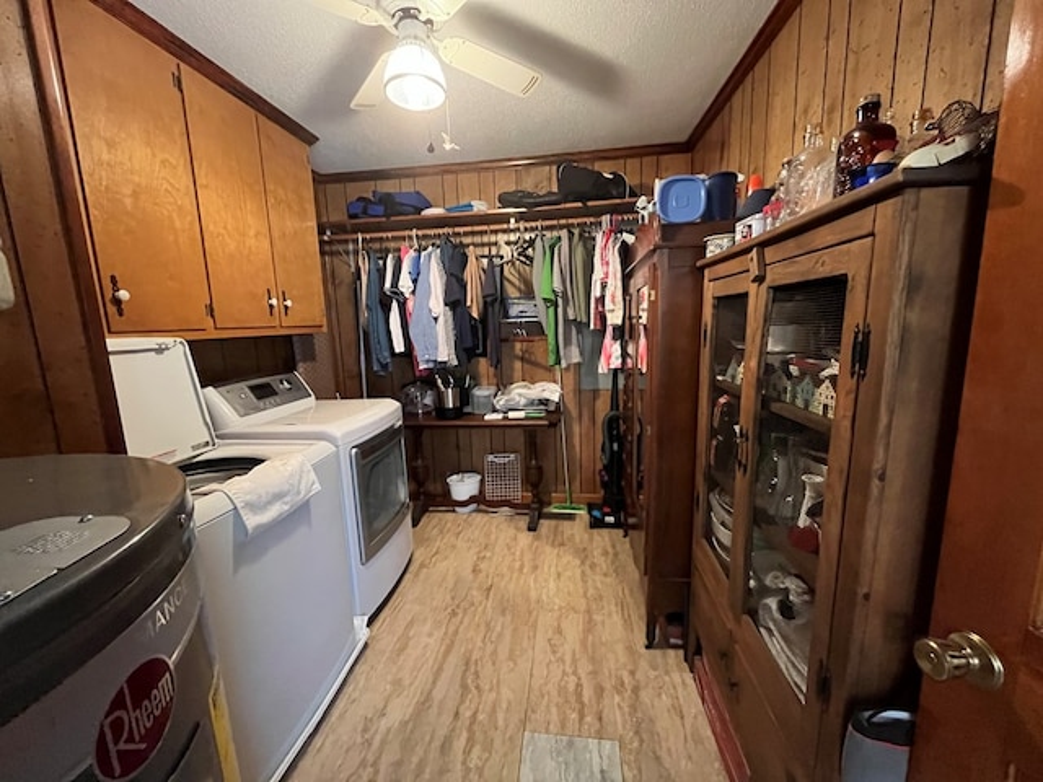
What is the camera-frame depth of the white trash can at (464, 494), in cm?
311.7
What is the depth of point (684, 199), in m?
1.553
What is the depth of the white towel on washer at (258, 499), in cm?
130.1
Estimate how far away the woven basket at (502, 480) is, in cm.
322.1
